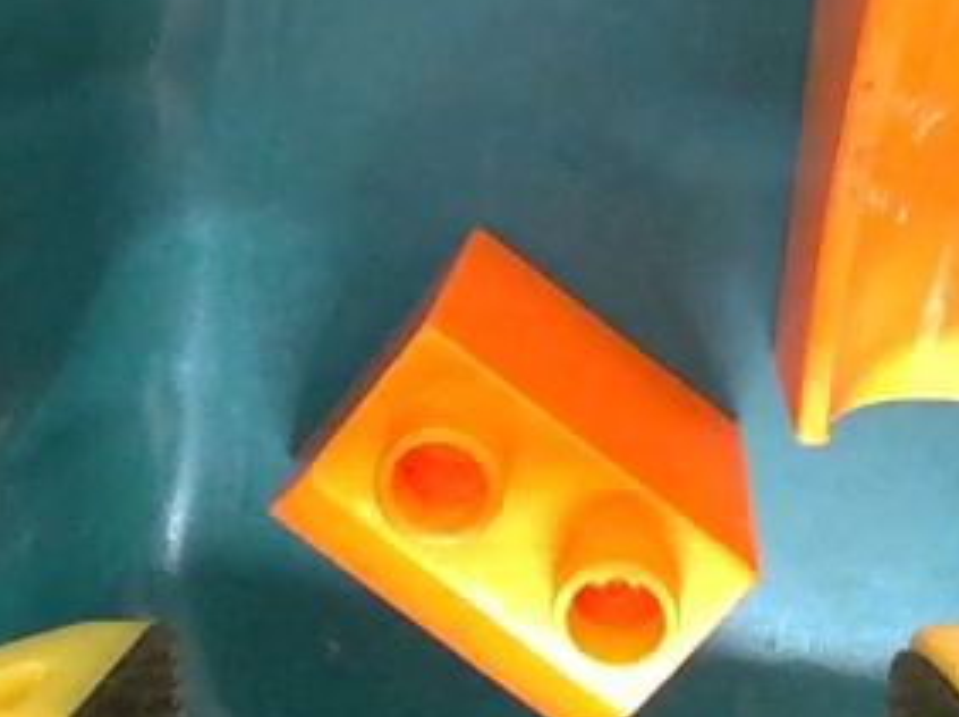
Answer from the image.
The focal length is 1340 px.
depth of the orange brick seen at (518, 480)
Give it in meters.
0.097 metres
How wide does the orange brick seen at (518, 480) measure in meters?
0.031 metres
